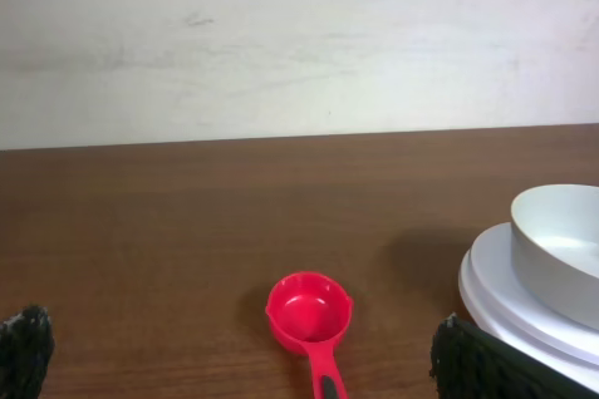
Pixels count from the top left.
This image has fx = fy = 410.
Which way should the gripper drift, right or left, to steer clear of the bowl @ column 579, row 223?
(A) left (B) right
(A) left
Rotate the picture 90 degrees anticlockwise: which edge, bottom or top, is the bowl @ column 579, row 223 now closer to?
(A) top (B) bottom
(A) top
